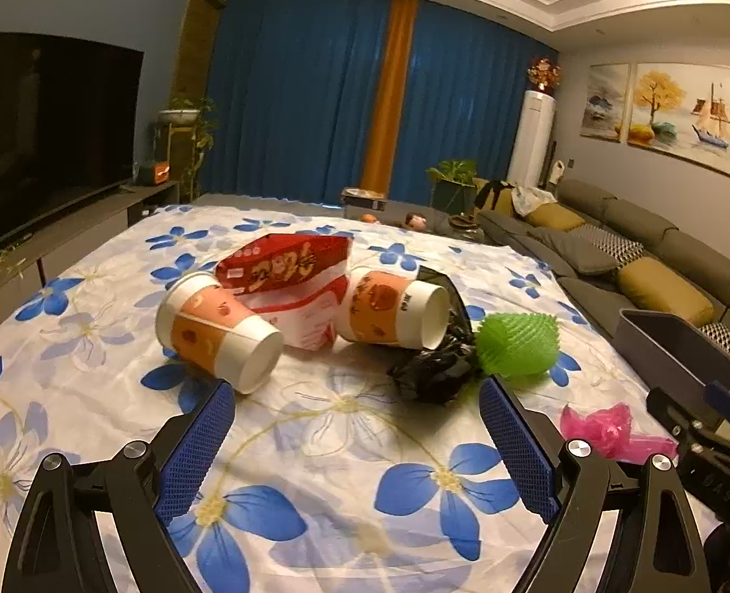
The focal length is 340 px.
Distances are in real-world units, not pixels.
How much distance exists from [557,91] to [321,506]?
4046 mm

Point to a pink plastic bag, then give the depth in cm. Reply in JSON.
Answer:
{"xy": [610, 431], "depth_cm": 17.8}

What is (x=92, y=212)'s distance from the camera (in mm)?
1166

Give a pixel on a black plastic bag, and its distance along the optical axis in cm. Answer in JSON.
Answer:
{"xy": [435, 371], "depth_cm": 21.7}

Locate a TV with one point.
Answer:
(18, 148)

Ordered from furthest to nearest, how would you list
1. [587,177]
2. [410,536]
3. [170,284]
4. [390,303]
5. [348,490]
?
[587,177], [170,284], [390,303], [348,490], [410,536]

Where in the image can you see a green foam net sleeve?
[517, 344]

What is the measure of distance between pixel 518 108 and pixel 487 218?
1.579m

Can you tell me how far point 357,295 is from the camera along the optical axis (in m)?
0.267

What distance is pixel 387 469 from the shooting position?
192 mm

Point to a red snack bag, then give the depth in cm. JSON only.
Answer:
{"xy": [285, 268], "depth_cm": 29.9}

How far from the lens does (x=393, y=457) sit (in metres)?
0.201

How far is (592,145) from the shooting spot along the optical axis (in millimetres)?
2292

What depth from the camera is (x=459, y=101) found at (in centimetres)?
282.5

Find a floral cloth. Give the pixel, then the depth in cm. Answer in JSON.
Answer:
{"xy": [340, 470], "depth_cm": 18.6}

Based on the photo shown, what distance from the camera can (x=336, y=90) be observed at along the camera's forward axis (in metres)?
2.735

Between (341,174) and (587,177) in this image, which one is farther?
(341,174)

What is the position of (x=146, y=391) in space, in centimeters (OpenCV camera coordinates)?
(-16.0, 7.0, 19.9)

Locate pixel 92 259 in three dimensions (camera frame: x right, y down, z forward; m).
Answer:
(-0.376, -0.051, 0.344)

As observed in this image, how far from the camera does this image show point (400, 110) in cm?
286.7

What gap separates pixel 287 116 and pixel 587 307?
9.675 ft

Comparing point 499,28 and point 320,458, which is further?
point 499,28

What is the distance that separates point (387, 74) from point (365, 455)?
3343 millimetres
